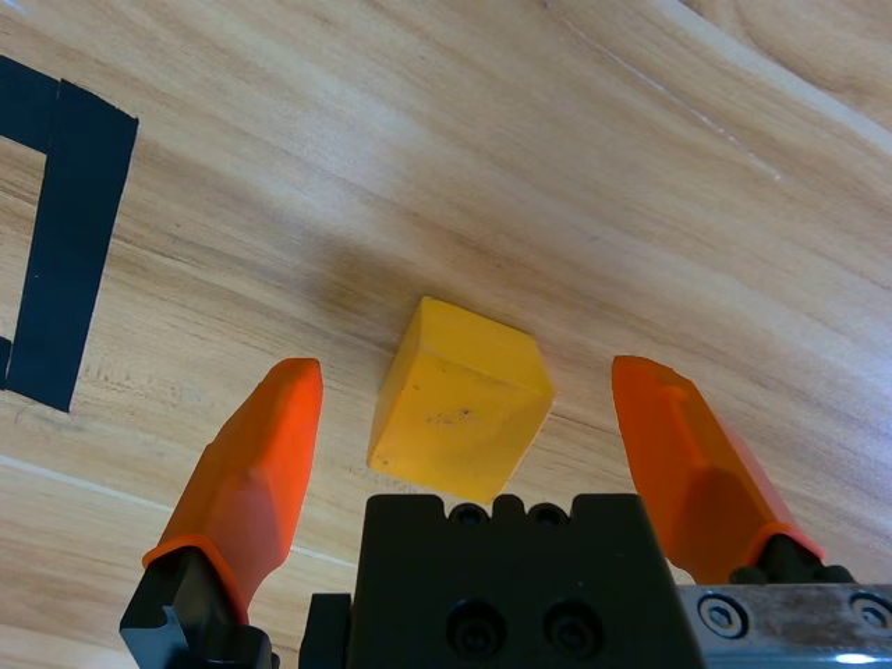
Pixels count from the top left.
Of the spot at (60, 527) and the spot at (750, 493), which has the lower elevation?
The spot at (60, 527).
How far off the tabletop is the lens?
15.8 centimetres.
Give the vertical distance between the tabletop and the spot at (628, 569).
10.9 centimetres.
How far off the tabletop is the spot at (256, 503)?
7.9 centimetres.
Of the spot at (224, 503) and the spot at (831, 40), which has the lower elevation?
The spot at (831, 40).
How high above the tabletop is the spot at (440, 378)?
4.0 centimetres.
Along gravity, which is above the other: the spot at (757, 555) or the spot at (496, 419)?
The spot at (757, 555).
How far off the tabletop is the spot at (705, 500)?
7.9 centimetres.
